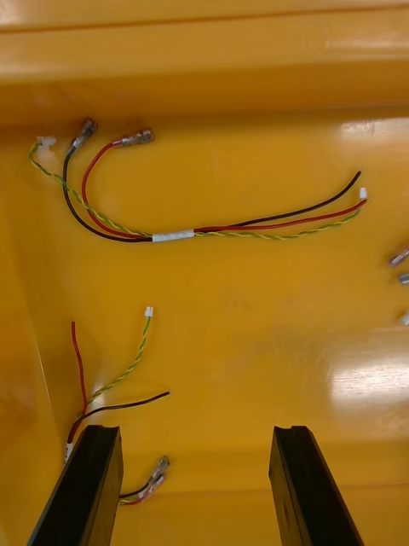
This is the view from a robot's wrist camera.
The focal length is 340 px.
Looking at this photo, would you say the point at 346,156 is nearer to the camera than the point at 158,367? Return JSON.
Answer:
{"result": true}
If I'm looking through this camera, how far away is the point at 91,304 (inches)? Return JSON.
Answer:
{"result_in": 8.2}
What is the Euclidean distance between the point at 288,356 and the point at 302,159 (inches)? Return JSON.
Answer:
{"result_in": 4.8}
